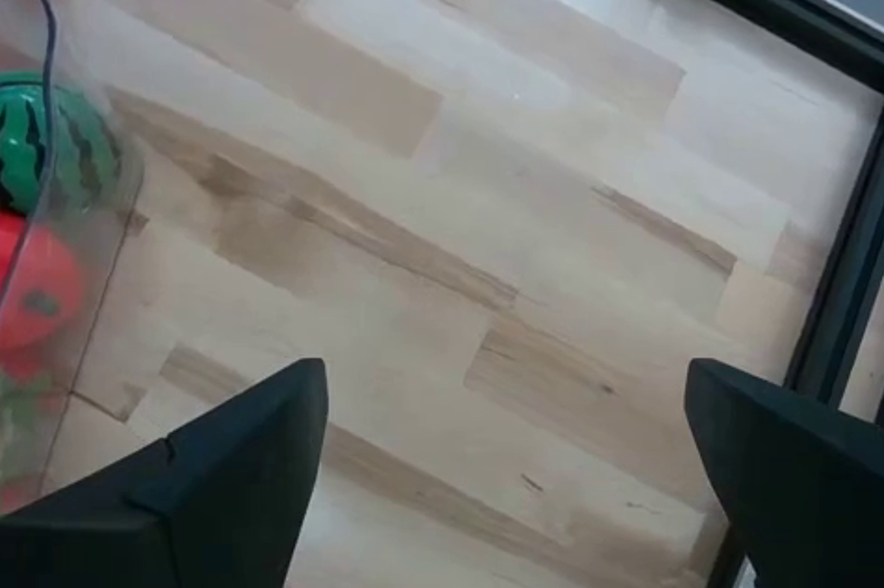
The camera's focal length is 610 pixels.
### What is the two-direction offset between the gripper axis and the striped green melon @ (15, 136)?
left: 19.0 cm, then up: 2.6 cm

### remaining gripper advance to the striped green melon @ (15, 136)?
14.7 cm

